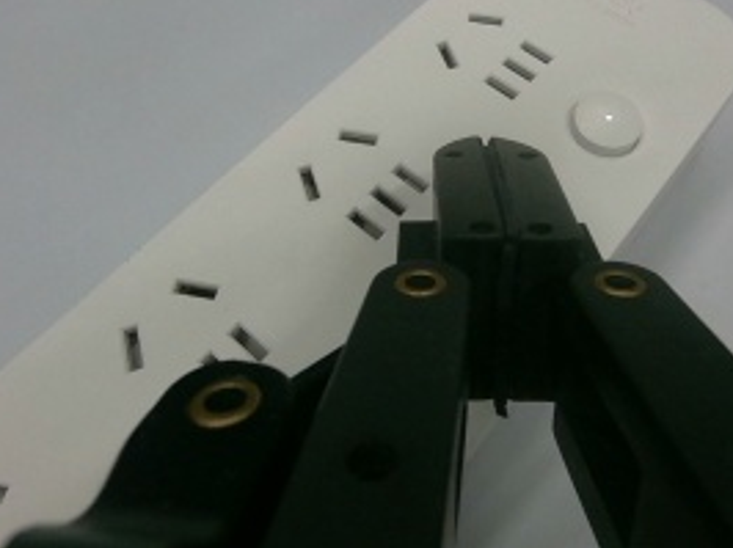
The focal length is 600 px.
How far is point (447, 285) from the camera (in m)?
0.075
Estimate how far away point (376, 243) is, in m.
0.113
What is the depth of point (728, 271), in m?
0.144
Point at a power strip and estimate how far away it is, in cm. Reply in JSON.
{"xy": [563, 53], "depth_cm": 13.4}
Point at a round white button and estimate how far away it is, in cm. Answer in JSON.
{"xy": [604, 117], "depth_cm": 12.5}
